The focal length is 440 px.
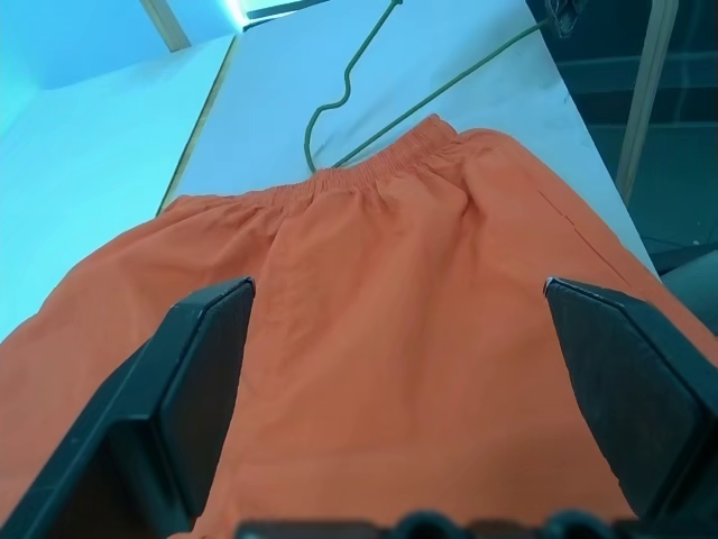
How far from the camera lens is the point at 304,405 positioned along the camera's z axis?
10.11 inches

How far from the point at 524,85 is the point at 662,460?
385 mm

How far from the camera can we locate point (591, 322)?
0.285 ft

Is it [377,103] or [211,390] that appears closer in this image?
[211,390]

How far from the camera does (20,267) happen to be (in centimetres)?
46.3

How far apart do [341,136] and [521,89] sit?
16.5cm

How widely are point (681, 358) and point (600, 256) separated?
205 millimetres

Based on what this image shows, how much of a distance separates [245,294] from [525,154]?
0.257 metres

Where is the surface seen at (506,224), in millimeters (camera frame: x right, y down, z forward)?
(94, -29, 282)

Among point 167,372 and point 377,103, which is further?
point 377,103

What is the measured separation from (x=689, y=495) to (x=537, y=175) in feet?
0.840

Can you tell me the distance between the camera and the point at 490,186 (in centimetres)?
30.2

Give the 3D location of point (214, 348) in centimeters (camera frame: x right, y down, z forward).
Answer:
(-2.5, 1.4, 7.7)

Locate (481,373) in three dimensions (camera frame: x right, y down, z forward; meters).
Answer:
(0.066, 0.056, 0.239)

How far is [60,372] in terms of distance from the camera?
12.31 inches

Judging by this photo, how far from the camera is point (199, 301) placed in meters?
0.082

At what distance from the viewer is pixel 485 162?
310 millimetres

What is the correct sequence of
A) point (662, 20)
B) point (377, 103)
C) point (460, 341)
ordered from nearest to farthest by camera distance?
point (460, 341)
point (377, 103)
point (662, 20)

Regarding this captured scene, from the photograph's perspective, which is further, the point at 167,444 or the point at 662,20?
the point at 662,20

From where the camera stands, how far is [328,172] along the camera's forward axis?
366 mm

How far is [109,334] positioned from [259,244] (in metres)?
0.124

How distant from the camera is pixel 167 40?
0.743m

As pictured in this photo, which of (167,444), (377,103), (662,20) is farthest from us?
(662,20)
